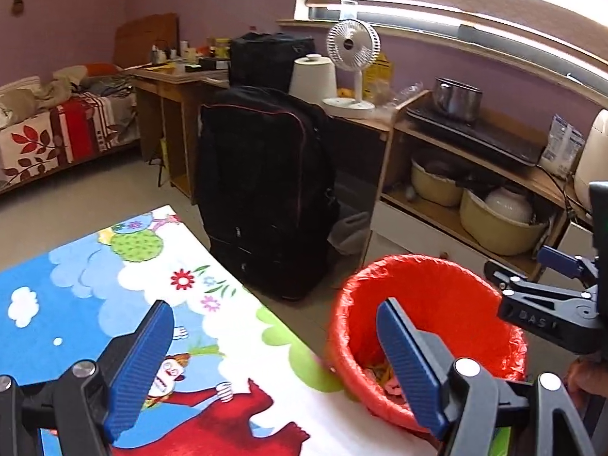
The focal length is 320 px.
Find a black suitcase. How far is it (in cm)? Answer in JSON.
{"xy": [267, 203], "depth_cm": 98.7}
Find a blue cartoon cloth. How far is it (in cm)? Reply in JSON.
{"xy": [250, 450], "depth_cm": 24.8}
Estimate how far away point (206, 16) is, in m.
1.662
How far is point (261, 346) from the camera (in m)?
0.355
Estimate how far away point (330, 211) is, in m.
1.043
